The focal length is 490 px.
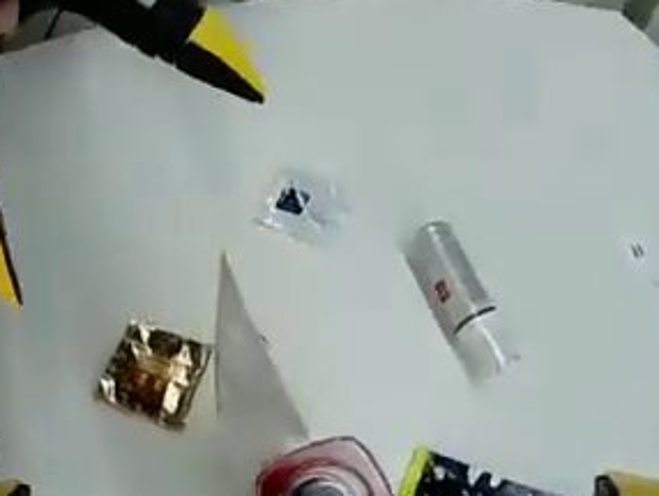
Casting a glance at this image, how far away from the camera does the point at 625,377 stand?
35.0 centimetres

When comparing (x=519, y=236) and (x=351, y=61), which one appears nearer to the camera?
(x=519, y=236)

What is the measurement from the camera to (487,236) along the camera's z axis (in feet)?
1.330

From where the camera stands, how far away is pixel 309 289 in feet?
1.143

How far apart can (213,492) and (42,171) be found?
300 mm

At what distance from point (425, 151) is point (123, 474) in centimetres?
37.1

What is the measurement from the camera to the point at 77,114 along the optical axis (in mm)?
409

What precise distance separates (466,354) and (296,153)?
221 mm

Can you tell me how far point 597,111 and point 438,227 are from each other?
0.381 metres

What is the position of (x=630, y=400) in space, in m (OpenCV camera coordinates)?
(0.255, 0.125, 0.338)

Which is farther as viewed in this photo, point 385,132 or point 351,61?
point 351,61

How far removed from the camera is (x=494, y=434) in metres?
0.308

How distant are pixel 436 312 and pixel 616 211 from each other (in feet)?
0.889

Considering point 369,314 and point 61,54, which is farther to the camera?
point 61,54

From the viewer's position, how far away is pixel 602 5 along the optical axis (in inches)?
80.64

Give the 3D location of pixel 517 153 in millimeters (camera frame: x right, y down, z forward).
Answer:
(196, -100, 476)

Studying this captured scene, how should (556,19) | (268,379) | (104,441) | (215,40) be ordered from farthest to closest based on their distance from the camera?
(556,19) → (104,441) → (215,40) → (268,379)

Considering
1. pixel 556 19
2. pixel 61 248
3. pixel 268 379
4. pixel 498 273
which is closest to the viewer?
pixel 268 379

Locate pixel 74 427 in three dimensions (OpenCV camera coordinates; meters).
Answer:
(-0.162, 0.114, 0.264)

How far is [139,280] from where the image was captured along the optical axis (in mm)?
329

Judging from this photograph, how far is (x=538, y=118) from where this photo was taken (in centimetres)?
52.1

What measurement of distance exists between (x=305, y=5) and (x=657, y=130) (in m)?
0.531

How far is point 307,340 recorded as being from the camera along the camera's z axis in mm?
326
